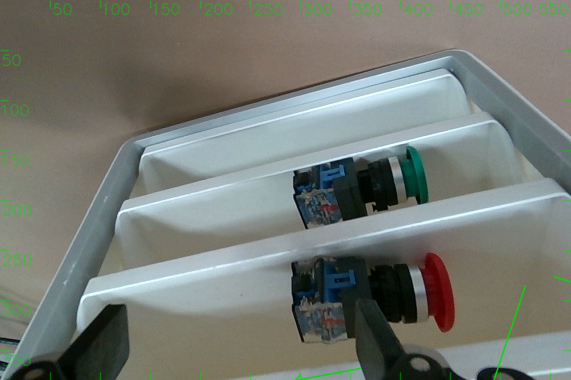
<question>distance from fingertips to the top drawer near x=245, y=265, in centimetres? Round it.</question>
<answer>Roughly 4cm</answer>
